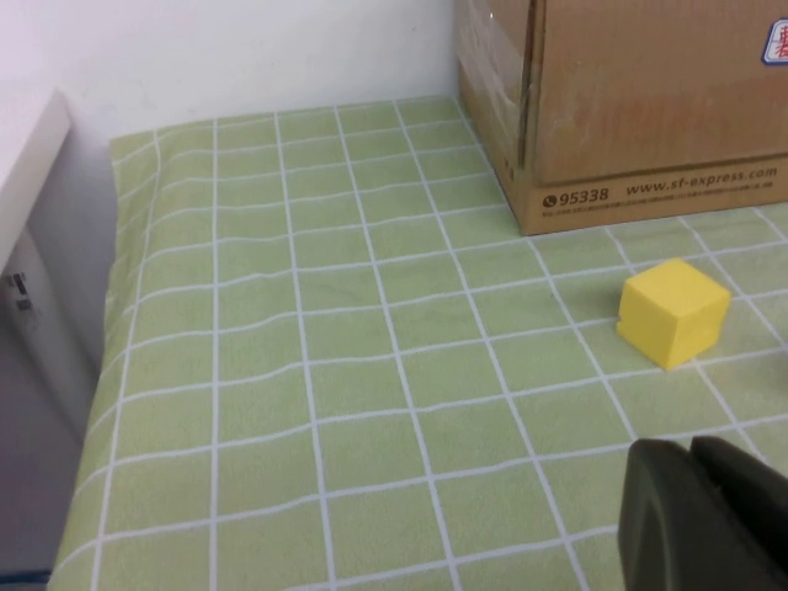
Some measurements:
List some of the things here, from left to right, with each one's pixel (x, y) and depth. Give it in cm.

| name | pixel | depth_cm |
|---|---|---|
| brown cardboard box | [585, 113] | 40.9 |
| yellow cube | [672, 312] | 36.0 |

